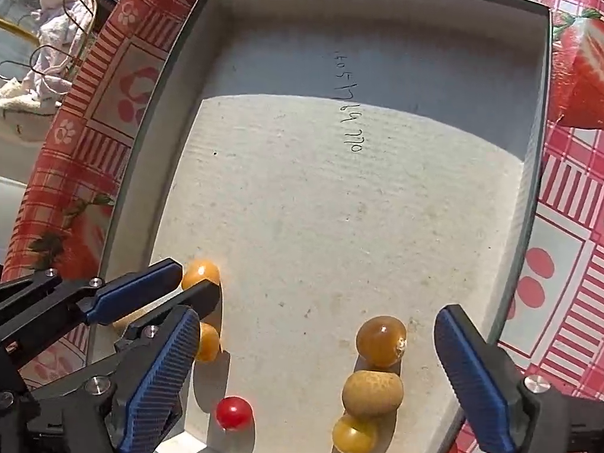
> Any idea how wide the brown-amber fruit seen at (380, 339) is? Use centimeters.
2.2 centimeters.
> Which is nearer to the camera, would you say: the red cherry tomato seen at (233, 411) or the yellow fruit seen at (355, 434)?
The yellow fruit.
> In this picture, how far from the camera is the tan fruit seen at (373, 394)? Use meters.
0.140 meters.
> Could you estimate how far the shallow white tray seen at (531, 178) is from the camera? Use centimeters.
12.4 centimeters.
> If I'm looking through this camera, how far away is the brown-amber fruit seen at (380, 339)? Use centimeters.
14.7 centimeters.
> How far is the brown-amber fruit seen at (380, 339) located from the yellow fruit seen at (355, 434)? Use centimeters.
4.8 centimeters.
